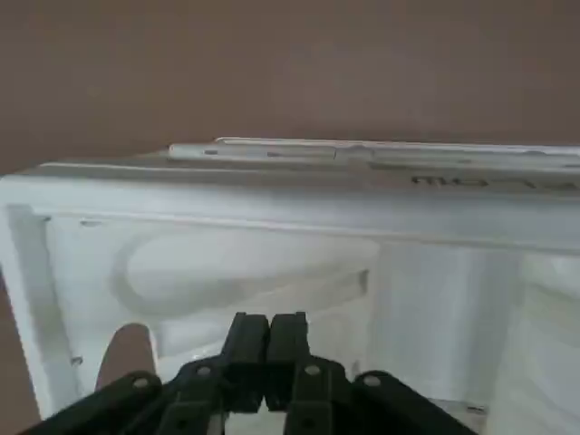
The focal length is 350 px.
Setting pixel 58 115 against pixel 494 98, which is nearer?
pixel 494 98

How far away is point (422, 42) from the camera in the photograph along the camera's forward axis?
283 millimetres

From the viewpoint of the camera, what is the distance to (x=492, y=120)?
0.289 metres

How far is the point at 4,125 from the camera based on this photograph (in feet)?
1.265

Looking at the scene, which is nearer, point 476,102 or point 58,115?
point 476,102

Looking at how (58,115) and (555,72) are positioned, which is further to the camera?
(58,115)

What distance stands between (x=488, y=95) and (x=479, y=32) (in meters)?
0.049

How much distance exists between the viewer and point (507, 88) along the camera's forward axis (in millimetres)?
280

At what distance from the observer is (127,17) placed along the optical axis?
0.326 metres

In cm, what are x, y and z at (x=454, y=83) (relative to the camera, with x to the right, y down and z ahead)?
(13.3, -11.3, 28.7)

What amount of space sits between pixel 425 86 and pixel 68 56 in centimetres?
34.5

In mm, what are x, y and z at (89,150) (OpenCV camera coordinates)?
(-219, -76, 374)

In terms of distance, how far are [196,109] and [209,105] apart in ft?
0.048

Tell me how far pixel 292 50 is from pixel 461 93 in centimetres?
14.8

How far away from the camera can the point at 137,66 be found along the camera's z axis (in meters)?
0.337

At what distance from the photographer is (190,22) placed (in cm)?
31.5

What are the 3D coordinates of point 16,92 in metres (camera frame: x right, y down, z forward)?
(-0.294, -0.137, 0.371)

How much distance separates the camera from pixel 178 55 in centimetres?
32.6

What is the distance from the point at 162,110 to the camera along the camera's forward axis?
346 mm

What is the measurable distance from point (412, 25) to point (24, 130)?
41.1cm

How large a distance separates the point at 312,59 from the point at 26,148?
0.331 m
